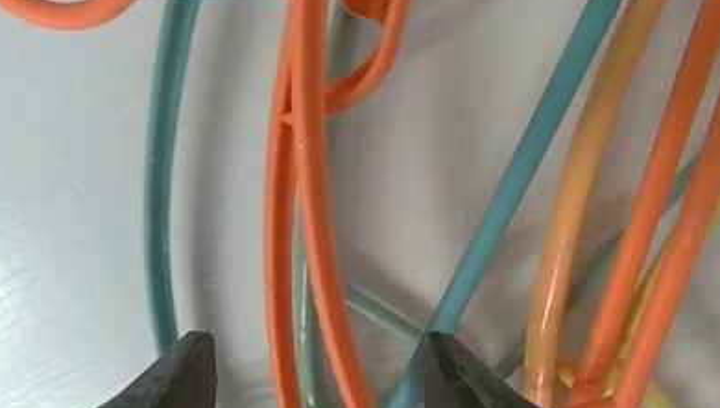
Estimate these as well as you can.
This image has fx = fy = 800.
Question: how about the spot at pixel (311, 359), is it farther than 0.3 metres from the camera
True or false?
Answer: False

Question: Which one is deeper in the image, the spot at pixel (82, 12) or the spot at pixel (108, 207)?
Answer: spot at pixel (108, 207)

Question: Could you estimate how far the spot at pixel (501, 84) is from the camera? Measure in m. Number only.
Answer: 0.208

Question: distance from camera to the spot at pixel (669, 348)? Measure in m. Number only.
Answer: 0.221

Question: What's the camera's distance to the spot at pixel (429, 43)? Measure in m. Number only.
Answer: 0.207

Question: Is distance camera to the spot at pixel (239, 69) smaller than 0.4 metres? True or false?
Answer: True

